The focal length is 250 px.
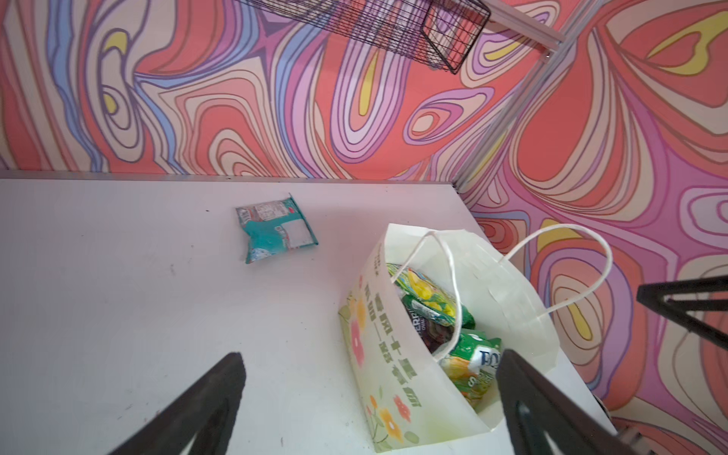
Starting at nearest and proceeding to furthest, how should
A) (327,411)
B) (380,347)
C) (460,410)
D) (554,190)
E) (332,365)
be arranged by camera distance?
1. (460,410)
2. (380,347)
3. (327,411)
4. (332,365)
5. (554,190)

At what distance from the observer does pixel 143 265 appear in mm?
428

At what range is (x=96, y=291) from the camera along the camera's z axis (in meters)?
0.385

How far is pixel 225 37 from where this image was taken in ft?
1.442

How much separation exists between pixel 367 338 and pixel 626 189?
640 millimetres

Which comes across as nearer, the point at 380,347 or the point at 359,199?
the point at 380,347

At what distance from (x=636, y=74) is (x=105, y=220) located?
3.501 ft

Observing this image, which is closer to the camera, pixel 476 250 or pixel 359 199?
pixel 476 250

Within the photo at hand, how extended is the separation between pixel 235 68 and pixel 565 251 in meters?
0.858

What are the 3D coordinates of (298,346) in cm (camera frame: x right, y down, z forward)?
(-11.3, 19.4, 43.1)

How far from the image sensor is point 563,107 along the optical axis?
651 millimetres

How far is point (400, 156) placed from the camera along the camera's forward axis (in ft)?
2.587

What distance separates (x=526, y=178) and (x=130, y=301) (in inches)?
36.89

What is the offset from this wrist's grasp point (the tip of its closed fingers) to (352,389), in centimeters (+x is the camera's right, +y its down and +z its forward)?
(-2.1, 20.4, 32.3)

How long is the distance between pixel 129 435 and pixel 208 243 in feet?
0.899

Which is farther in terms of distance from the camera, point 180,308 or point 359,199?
point 359,199

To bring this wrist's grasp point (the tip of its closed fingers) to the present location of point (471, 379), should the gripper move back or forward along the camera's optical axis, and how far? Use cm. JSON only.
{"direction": "forward", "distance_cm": 19.4}

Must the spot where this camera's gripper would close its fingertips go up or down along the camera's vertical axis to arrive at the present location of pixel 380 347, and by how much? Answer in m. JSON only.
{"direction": "down", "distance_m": 0.085}

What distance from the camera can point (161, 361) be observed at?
36.1cm

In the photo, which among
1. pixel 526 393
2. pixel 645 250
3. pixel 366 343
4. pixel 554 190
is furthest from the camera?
pixel 554 190

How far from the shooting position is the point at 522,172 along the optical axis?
0.756 m

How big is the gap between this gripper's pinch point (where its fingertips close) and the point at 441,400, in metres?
0.178

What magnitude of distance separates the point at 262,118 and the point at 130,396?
0.493 meters

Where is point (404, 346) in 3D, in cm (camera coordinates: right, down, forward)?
(3.9, 11.3, 25.0)

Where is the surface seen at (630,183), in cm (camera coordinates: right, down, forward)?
(56.8, -8.0, 54.4)

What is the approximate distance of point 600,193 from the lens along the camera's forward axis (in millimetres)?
591

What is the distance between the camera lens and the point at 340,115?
62.2cm
